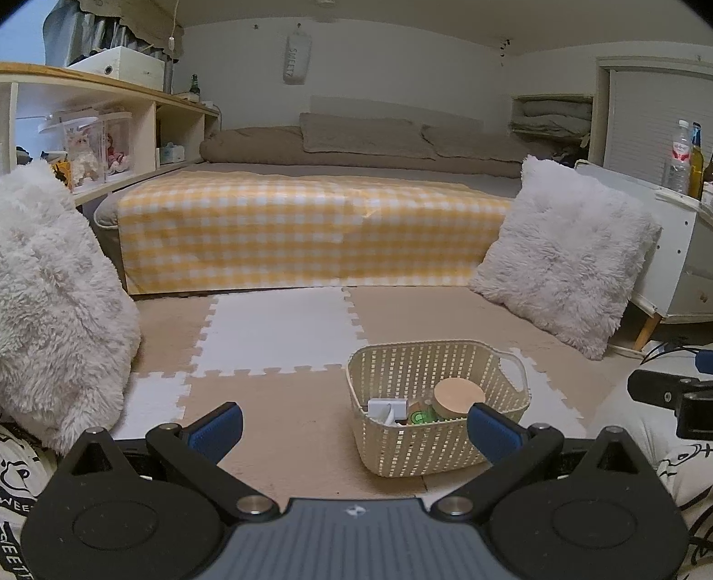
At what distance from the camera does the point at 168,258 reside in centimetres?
66.6

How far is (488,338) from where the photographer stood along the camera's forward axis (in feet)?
2.02

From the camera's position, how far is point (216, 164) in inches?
61.76

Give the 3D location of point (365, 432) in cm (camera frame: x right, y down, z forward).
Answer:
(0.9, 13.6, 30.6)

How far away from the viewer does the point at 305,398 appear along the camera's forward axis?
447 millimetres

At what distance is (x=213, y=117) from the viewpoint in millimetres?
1691

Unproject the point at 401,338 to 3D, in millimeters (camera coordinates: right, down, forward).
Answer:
(81, 87, 603)

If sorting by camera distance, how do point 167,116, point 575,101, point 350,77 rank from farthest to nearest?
point 350,77 > point 575,101 > point 167,116

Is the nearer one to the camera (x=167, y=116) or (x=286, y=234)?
(x=286, y=234)

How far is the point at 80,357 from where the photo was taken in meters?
0.30

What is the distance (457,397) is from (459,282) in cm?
48.6

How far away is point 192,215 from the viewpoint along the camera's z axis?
63.8 centimetres

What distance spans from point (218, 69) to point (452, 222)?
1.85 metres

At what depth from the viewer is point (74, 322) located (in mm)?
311

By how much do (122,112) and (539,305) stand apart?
4.120ft

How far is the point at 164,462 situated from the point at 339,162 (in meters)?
1.79

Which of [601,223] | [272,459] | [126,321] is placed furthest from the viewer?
[601,223]

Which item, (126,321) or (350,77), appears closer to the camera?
(126,321)

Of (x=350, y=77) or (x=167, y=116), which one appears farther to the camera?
(x=350, y=77)

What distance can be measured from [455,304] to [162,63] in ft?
4.00

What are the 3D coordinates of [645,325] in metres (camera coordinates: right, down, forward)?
(0.682, 0.059, 0.584)

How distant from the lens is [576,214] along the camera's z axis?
0.59 metres

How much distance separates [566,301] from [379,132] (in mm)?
1615
